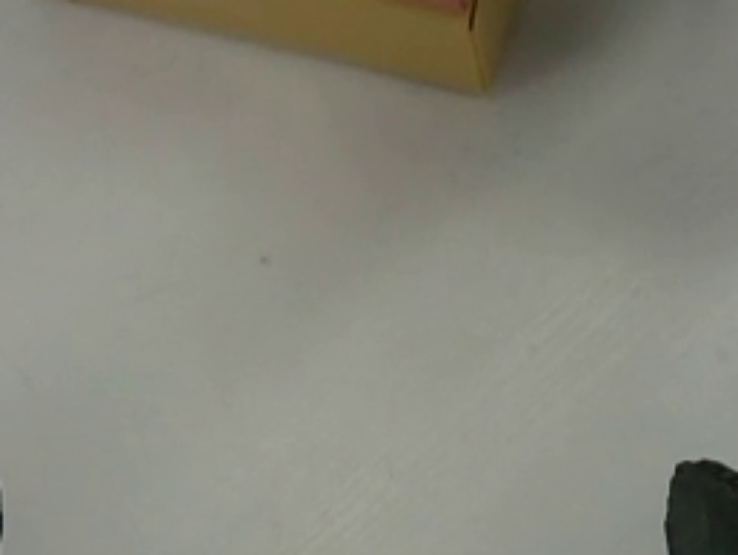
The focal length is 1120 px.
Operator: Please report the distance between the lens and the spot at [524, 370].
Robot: 39.6 centimeters
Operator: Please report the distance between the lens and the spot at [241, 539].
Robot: 40.2 centimeters
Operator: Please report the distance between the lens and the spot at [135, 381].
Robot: 42.1 centimeters
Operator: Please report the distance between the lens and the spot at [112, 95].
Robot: 44.5 centimeters
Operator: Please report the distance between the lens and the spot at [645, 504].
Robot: 37.9 centimeters
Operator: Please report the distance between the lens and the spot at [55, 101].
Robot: 44.9 centimeters
